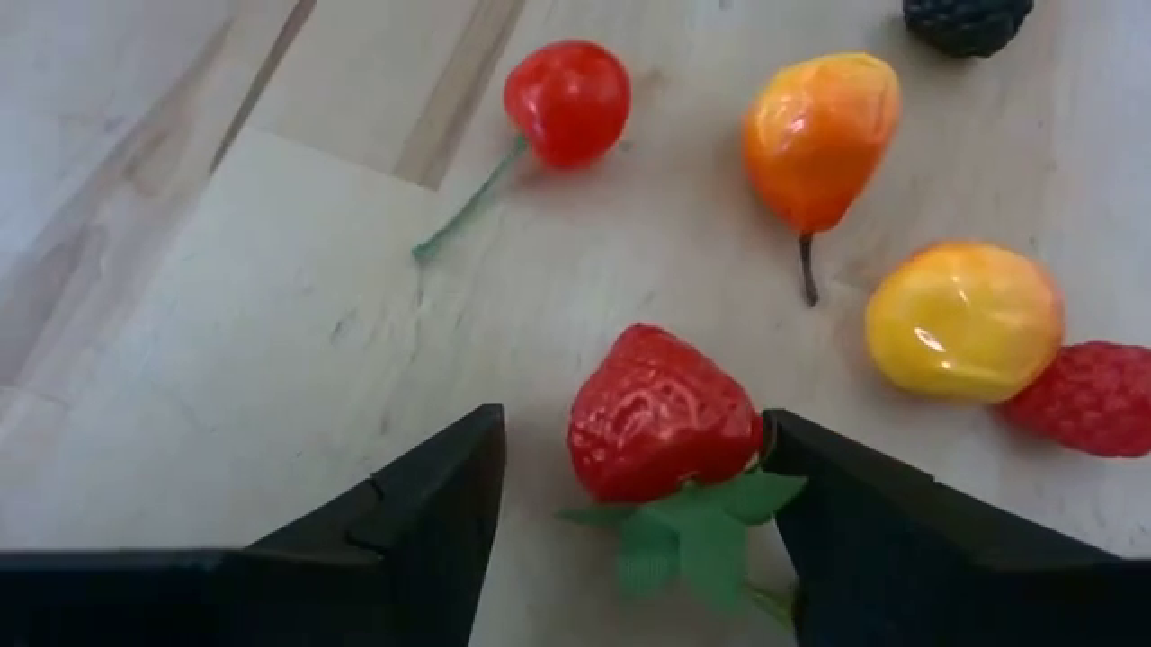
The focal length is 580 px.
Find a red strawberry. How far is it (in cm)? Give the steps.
Position in the image: (1085, 403)
Opposite edges: (1074, 345), (1074, 448)
Size in the image = 448 − 345 = 103 px
Physical size ≈ 2.0 cm
Depth = focal length × physical size ÷ size in the image = 580 × 2.0 ÷ 103 = 11.3 cm
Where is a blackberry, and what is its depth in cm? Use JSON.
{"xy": [964, 27], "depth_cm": 13.4}
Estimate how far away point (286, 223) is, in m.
0.116
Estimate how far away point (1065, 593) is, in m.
0.047
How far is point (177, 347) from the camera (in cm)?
10.7
